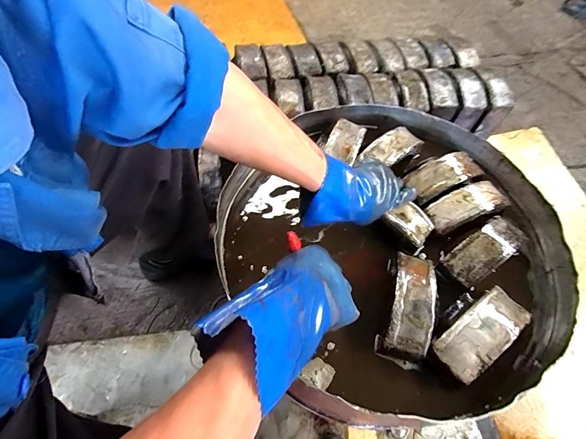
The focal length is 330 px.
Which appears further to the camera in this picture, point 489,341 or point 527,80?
point 527,80

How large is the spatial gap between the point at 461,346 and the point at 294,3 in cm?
175.2

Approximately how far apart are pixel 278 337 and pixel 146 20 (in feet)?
0.908

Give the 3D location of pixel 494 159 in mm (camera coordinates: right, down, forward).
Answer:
(400, -119, 650)

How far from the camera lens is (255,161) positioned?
408mm

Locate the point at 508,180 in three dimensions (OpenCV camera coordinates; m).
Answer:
(0.419, -0.076, 0.637)

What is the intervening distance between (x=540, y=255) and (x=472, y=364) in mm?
272

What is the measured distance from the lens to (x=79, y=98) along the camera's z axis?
27.0 centimetres

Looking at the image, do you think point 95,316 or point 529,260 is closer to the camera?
point 529,260

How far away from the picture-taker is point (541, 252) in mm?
572

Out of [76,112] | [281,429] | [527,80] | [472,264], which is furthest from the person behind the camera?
[527,80]

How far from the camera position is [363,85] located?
2.585ft

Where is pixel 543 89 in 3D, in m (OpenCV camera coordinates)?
(1.074, -0.558, 1.410)

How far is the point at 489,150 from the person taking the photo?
0.658 meters

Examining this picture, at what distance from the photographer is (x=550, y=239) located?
1.860 feet

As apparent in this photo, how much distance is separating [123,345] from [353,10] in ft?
5.708

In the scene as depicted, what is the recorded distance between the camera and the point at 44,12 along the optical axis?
0.221 m

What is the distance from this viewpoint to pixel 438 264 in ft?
1.779

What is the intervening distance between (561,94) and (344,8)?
1.056m

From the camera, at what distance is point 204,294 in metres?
0.836

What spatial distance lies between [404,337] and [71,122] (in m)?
0.458

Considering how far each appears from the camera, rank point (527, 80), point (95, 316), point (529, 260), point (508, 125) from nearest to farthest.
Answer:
point (529, 260), point (95, 316), point (508, 125), point (527, 80)

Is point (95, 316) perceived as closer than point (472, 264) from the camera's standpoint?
No
